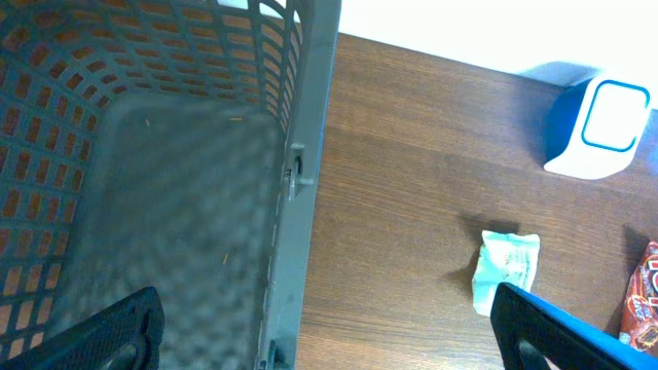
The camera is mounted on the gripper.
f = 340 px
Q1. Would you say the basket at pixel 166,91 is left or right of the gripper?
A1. left

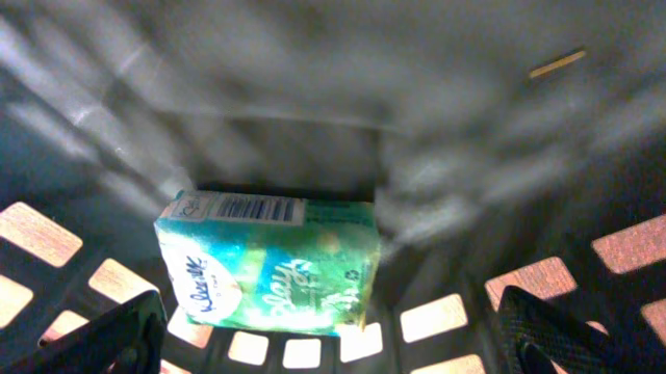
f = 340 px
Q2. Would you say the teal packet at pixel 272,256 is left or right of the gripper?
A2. left

